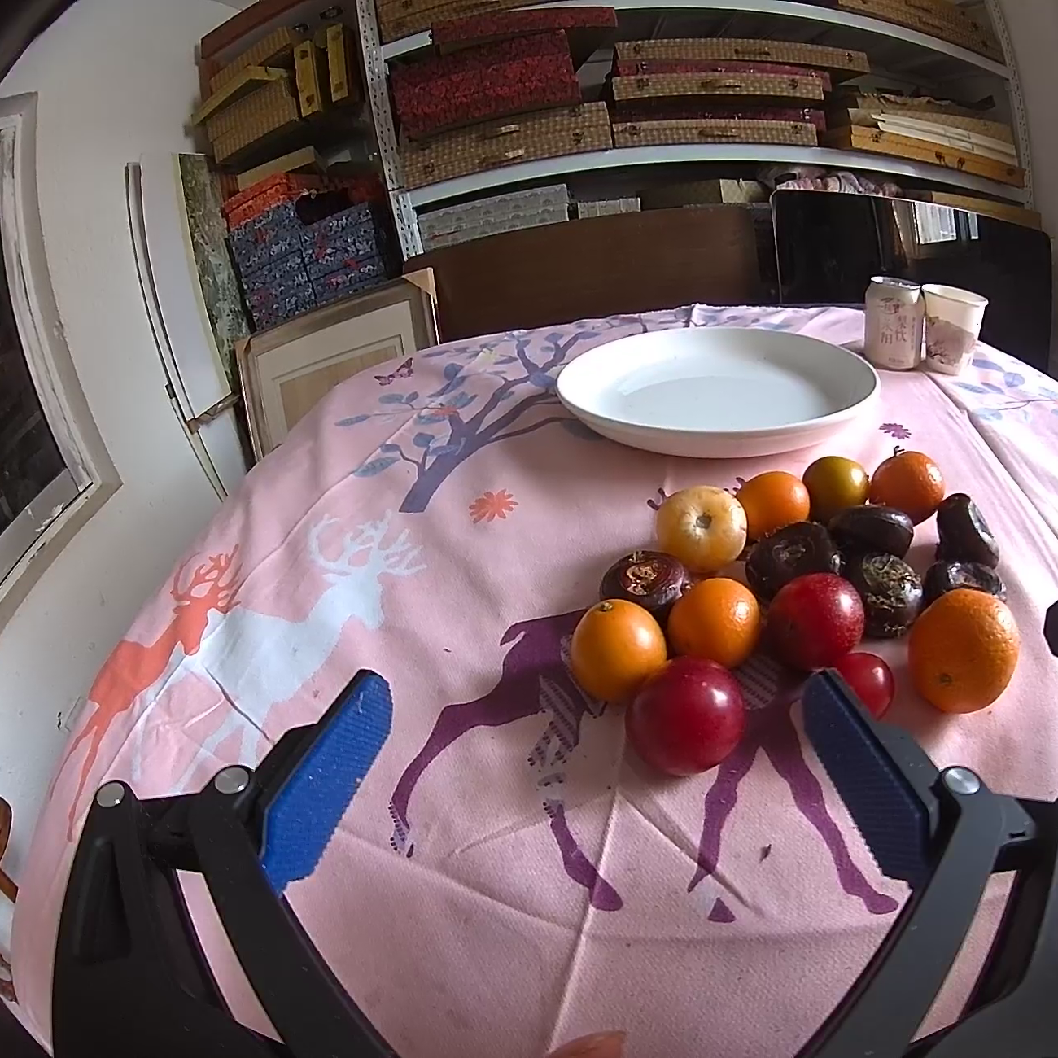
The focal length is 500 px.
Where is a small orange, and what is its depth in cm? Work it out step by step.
Position in the image: (713, 622)
Endpoints: (673, 607), (760, 632)
Span in the image = sqrt((760 - 673)^2 + (632 - 607)^2) = 91 px
True span: about 3.5 cm
Depth = focal length * true span / span in the image = 500 * 3.5 / 91 = 19.2 cm
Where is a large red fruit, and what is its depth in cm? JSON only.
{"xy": [685, 718], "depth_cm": 14.6}
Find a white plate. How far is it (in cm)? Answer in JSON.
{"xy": [690, 391], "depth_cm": 40.9}
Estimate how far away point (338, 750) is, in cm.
8.2
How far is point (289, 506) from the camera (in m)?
0.343
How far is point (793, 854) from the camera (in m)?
0.127
